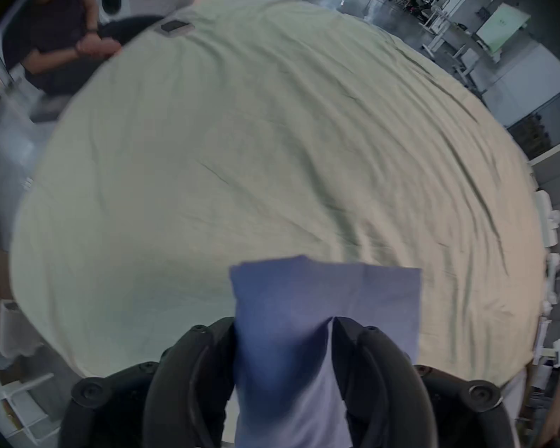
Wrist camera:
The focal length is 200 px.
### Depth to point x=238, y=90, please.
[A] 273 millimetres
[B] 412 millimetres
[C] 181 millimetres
[A] 273 millimetres

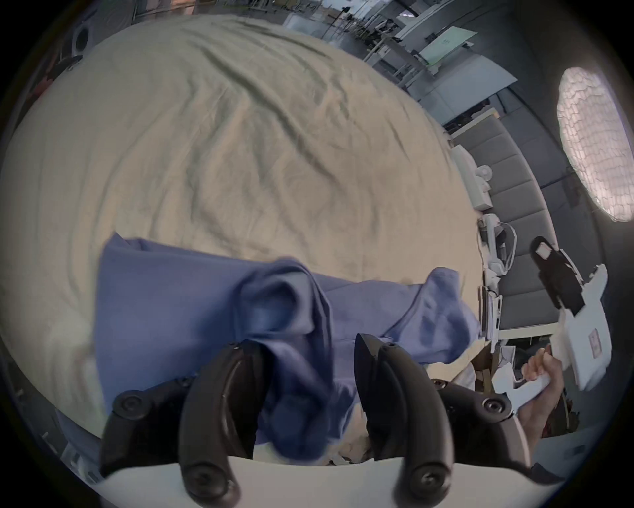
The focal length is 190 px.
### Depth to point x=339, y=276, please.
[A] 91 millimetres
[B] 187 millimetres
[B] 187 millimetres

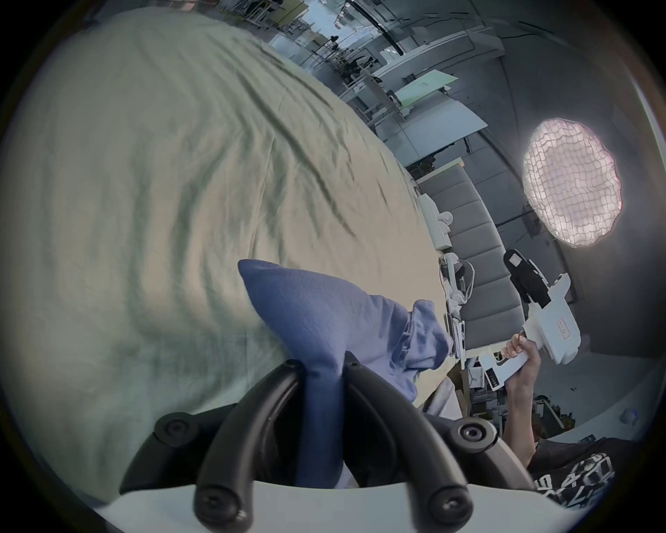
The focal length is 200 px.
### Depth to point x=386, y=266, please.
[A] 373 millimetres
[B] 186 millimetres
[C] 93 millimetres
[A] 373 millimetres

